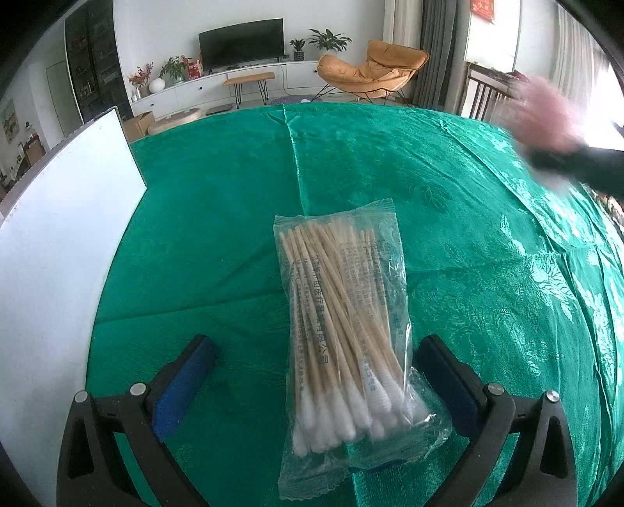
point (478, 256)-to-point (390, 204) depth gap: 2.9 cm
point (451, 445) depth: 7.9 cm
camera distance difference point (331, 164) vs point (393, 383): 13.2 cm
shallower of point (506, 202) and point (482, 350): Point (482, 350)
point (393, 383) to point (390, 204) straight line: 13.7 cm
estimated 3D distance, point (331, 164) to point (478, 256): 15.0 cm
